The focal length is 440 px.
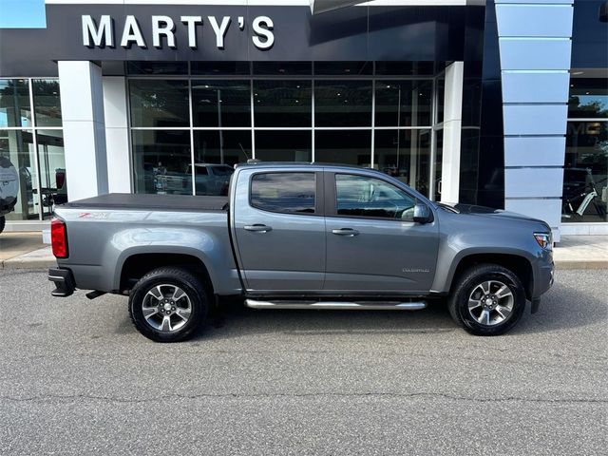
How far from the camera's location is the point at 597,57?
9.48 meters

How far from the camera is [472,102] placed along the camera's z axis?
364 inches

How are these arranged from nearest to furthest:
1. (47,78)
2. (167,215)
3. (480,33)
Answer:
(167,215) → (480,33) → (47,78)

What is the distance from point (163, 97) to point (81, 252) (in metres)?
8.34

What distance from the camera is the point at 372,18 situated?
368 inches

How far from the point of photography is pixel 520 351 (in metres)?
4.32

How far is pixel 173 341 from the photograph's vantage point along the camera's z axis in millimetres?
4531

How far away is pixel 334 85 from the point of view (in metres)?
11.7

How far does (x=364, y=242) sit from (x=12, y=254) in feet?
24.6

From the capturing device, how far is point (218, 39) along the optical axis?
924cm

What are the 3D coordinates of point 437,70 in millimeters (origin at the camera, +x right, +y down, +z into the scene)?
(3403, -4009, 11125)

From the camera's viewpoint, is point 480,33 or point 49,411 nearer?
point 49,411

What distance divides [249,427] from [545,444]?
1980mm

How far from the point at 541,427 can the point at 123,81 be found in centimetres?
1152

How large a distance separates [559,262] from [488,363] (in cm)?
487

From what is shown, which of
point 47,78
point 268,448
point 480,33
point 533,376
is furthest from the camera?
point 47,78

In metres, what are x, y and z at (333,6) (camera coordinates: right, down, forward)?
(0.62, -4.60, 9.05)

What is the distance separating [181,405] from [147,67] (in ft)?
31.6

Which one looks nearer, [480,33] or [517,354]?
[517,354]

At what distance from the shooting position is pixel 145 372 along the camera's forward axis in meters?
3.88

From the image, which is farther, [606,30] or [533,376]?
[606,30]

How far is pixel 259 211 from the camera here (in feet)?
15.0

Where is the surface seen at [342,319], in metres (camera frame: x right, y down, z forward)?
(0.46, 1.10, 5.23)
